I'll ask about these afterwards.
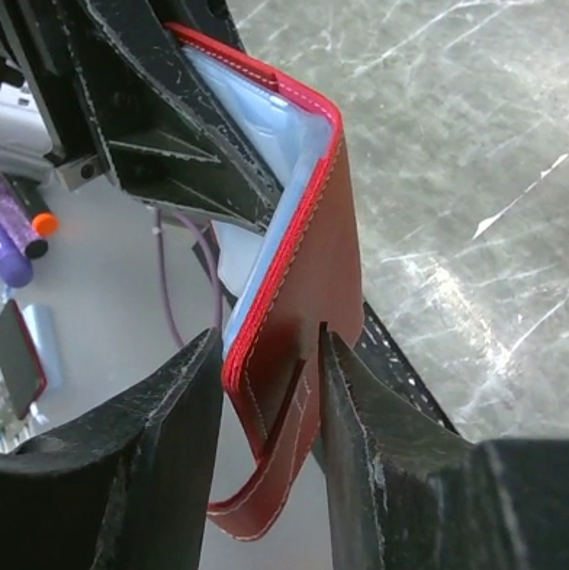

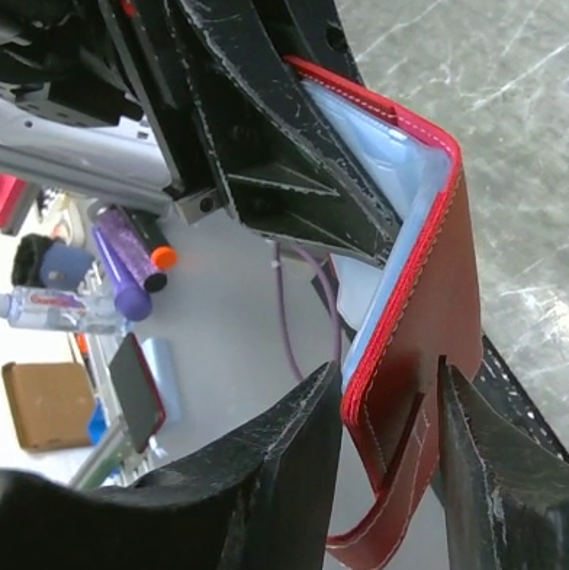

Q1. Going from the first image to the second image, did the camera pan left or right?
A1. left

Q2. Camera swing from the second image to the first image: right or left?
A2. right

